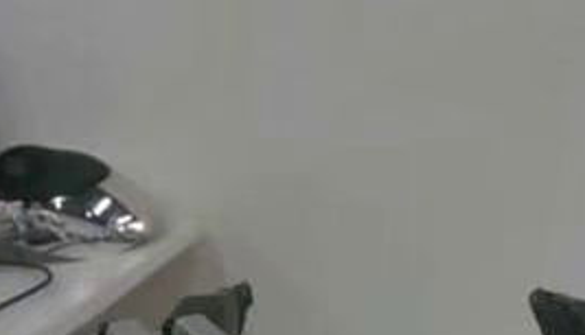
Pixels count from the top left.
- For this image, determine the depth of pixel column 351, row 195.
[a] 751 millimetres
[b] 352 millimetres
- [a] 751 millimetres
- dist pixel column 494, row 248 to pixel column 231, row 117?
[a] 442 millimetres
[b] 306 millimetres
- [b] 306 millimetres
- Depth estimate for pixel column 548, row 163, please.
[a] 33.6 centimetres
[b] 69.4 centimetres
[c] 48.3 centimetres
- [b] 69.4 centimetres
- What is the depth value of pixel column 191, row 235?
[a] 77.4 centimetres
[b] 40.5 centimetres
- [a] 77.4 centimetres
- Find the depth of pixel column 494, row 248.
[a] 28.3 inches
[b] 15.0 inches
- [a] 28.3 inches
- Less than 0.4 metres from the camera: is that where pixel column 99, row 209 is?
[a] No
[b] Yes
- [a] No
